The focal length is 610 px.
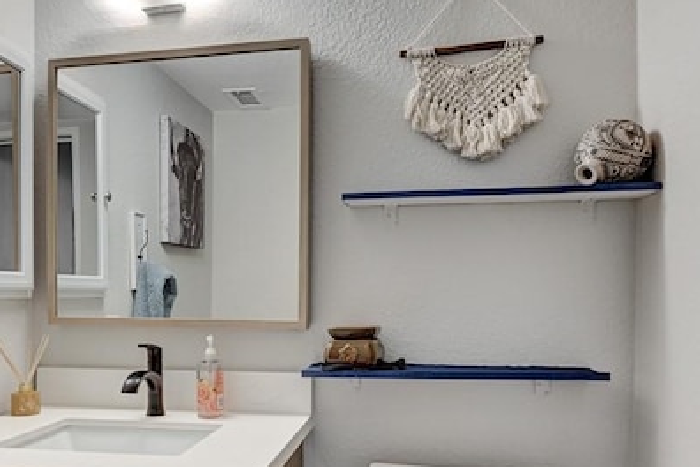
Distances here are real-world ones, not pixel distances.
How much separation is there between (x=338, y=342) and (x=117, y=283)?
2.29 feet

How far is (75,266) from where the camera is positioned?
179cm

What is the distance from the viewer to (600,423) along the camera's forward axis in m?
1.64

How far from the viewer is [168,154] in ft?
5.78

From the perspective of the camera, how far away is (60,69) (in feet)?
6.04

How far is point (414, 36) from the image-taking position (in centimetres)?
177

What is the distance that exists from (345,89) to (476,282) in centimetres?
65

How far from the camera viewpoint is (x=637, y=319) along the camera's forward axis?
164 centimetres

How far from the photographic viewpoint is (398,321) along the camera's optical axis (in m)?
1.71

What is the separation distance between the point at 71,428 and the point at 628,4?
185 centimetres

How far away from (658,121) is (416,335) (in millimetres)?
781

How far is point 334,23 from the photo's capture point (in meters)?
1.79

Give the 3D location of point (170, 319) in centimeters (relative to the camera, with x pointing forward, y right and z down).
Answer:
(174, -53, 25)

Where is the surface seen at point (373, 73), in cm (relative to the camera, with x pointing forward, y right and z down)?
(177, 6, -44)

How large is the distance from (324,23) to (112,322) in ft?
3.50

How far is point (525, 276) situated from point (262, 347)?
2.46 feet

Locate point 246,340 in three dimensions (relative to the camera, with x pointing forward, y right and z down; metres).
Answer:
(1.74, -0.30, 0.31)

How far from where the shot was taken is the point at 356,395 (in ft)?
5.57
